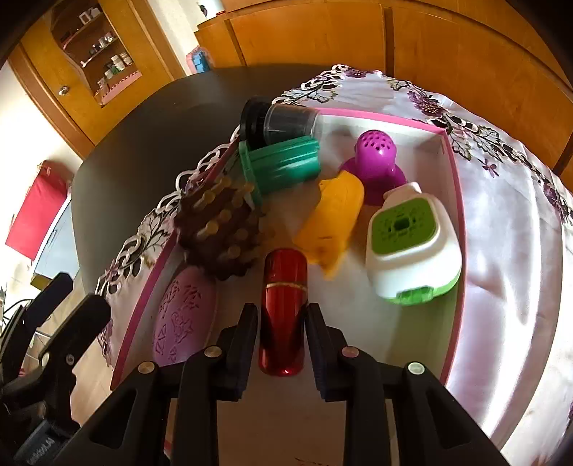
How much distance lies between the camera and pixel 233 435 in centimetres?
9.4

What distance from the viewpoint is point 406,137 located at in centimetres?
17.4

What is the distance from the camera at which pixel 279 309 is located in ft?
0.362

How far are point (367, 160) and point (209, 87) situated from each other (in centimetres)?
45.6

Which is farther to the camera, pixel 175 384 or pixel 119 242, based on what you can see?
pixel 119 242

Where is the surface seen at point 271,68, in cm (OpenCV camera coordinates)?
(-2.9, -35.6, 38.5)

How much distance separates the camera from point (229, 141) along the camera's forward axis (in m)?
0.250

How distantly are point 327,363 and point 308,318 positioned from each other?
0.110 ft

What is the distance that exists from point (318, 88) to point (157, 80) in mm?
1717

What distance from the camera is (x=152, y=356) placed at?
5.26 inches

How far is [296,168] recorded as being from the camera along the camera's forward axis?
0.162 metres

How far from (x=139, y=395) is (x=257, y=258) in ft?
0.382

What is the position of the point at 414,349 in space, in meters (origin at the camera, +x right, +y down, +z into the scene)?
(0.077, 0.067, 0.103)

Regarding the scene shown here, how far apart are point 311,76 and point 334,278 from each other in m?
0.346

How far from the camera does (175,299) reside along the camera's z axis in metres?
0.121

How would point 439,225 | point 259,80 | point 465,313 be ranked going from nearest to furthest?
point 439,225 < point 465,313 < point 259,80

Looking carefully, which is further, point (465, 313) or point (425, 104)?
point (425, 104)

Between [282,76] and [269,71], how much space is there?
63 millimetres

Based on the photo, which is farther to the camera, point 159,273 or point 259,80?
point 259,80

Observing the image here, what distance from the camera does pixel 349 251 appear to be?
0.144 metres

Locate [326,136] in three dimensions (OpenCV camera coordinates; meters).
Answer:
(0.040, -0.098, 0.208)

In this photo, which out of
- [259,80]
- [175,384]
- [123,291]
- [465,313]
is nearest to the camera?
[175,384]

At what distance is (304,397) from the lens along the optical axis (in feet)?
0.338
